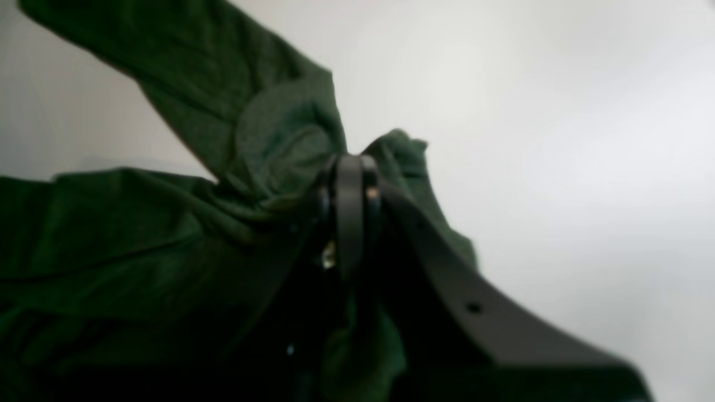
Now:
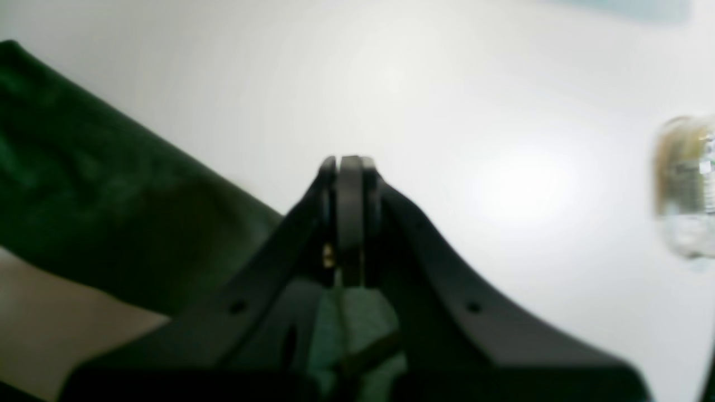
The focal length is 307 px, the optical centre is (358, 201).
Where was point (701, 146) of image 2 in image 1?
out of view
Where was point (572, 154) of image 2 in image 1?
out of view
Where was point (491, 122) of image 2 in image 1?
out of view
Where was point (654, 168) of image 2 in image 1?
out of view
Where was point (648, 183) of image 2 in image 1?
out of view
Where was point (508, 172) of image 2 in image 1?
out of view
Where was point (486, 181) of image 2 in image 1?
out of view
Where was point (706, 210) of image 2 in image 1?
out of view
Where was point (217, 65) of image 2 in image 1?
out of view
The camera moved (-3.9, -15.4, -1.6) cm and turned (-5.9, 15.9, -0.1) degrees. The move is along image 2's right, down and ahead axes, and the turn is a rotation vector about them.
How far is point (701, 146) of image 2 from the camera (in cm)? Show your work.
Same point in image 1: out of view, so can't triangulate
Depth by eye ≈ 19.3 cm
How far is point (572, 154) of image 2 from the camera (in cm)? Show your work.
Same point in image 1: out of view, so can't triangulate
Depth by eye ≈ 20.6 cm
